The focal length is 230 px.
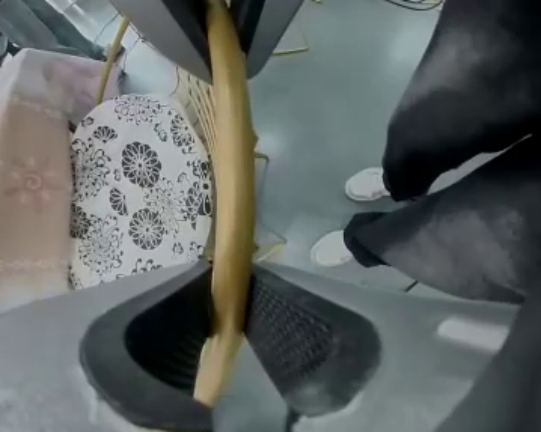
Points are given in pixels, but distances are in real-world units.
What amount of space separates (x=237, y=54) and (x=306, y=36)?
3.268 feet

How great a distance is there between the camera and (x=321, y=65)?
782 millimetres

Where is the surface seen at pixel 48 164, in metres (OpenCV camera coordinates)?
(-0.464, -0.079, 0.337)

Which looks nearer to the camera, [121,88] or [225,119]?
[225,119]

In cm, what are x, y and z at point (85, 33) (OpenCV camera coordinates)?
(-146.9, -139.4, 104.3)

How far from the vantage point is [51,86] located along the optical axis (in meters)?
0.299

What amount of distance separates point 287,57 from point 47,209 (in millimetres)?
972

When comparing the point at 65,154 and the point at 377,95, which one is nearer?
the point at 65,154

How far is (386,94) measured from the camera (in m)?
0.755

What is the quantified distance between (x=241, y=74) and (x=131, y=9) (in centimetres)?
5.5

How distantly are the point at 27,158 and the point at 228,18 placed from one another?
0.495 meters

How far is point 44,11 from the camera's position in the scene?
1.341 ft

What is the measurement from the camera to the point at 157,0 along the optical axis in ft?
0.173

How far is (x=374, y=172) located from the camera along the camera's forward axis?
28.34 inches

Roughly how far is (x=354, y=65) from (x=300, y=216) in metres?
0.629

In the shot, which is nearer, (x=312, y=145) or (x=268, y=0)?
(x=268, y=0)

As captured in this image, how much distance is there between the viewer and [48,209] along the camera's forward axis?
0.348 metres

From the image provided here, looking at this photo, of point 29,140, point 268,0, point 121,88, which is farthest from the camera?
point 121,88

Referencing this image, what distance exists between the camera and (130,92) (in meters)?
0.917

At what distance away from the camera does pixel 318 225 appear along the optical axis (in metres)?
0.790

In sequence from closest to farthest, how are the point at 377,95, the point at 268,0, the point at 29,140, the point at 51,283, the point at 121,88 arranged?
the point at 268,0, the point at 29,140, the point at 51,283, the point at 377,95, the point at 121,88

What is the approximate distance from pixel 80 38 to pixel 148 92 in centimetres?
55.6

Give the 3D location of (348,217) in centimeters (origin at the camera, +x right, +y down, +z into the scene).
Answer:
(26.2, 1.1, 77.8)
